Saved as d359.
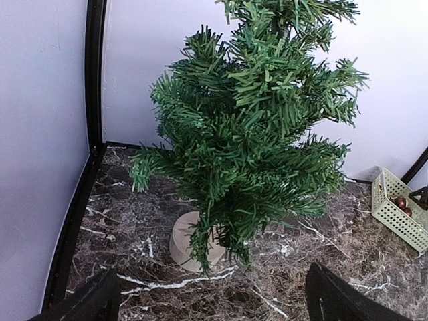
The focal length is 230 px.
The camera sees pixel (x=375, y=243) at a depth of 0.495 m.
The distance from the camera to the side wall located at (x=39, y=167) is 0.282 m.
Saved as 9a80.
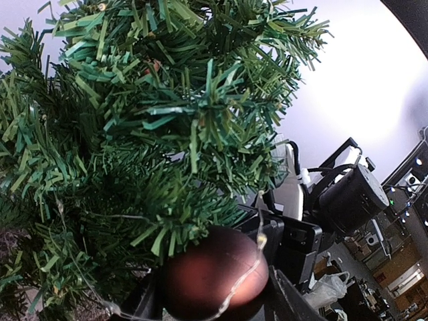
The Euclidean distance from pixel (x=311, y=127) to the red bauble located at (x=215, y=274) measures 0.702 m.
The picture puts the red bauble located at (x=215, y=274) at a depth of 0.072 m.
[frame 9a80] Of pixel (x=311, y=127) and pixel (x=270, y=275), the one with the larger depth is pixel (x=311, y=127).
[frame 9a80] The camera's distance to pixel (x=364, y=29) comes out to 0.550 m.
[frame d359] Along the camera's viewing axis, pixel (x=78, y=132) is 0.440 m out.
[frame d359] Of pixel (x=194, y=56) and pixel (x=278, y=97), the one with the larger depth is pixel (x=194, y=56).
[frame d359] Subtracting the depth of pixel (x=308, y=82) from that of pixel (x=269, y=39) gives -0.023 m.
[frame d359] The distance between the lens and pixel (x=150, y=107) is 0.504 m.
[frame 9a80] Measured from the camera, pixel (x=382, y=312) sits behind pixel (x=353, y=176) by 2.059 m.
